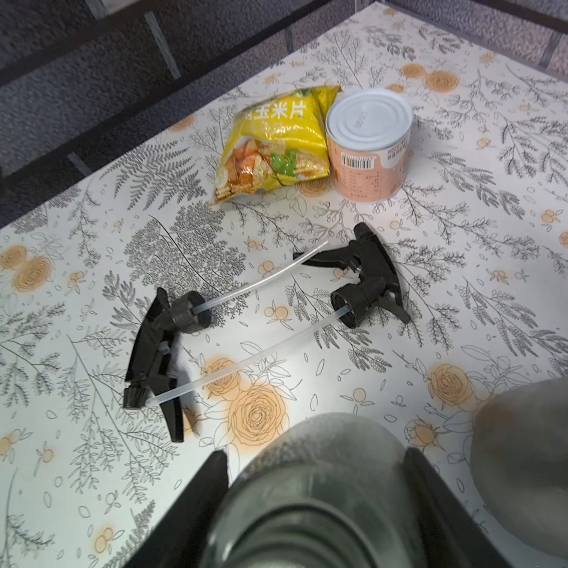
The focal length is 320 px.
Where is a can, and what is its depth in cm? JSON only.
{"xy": [369, 117], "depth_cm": 27.6}
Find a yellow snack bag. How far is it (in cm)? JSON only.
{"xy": [274, 152], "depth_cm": 29.6}
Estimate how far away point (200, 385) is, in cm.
24.3
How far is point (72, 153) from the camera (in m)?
0.411
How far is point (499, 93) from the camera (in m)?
0.357
